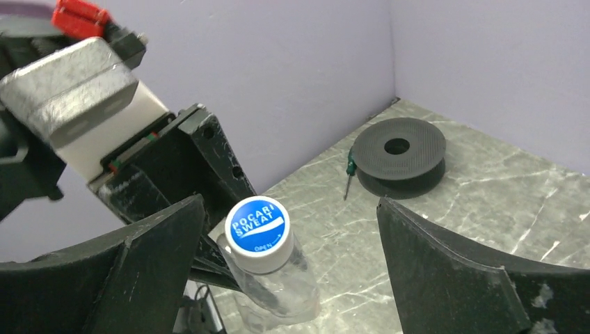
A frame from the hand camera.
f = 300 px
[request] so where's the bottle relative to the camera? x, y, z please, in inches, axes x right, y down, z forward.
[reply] (-0.5, 2.9, 6.3)
